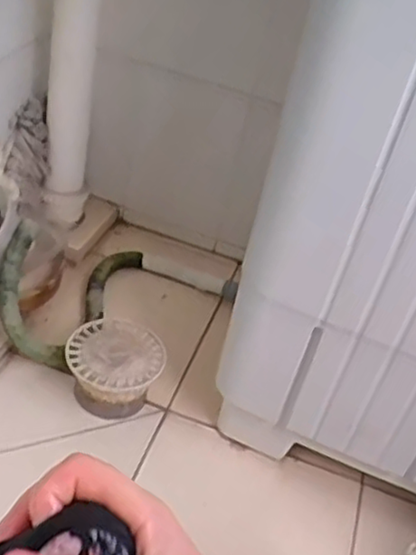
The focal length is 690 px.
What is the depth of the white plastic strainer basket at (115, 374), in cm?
102.8
